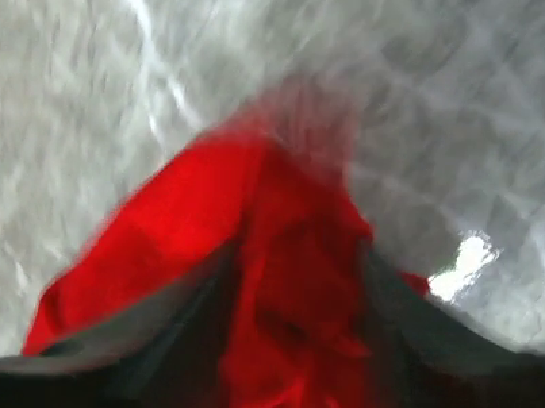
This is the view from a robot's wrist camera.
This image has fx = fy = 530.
The axial distance from the jaws to the red cloth @ (269, 199) is 3.3 cm.
To center on the red cloth @ (269, 199), the arm must translate left.
